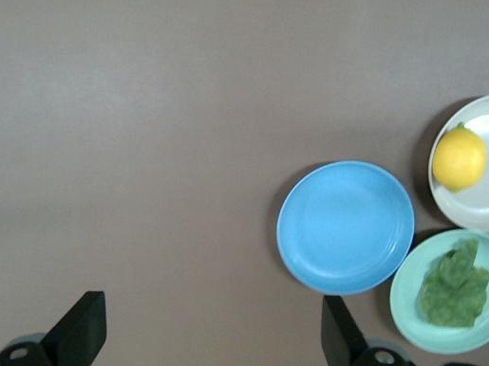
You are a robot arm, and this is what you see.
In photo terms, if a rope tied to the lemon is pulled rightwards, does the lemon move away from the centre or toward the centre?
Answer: away from the centre
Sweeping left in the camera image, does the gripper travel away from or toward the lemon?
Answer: away from
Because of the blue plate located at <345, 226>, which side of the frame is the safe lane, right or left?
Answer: left
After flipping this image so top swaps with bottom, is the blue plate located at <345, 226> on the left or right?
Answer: right
